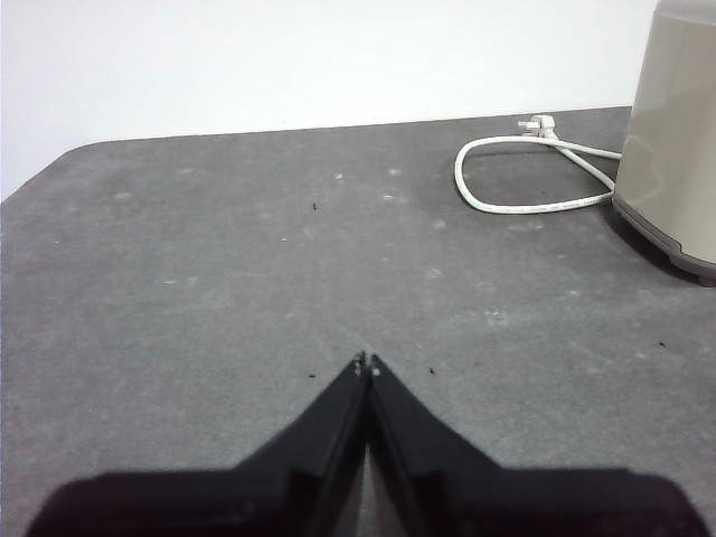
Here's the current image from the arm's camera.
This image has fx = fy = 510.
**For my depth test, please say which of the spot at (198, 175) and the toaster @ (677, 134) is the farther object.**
Looks like the spot at (198, 175).

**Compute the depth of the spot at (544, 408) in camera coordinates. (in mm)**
That's 278 mm.

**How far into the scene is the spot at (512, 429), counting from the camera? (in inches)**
Somewhere near 10.5 in.

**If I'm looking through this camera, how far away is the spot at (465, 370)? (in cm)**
Approximately 30.4 cm.

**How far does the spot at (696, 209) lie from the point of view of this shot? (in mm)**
Maybe 347 mm.

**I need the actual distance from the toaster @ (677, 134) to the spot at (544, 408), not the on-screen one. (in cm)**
My estimate is 22.0 cm.

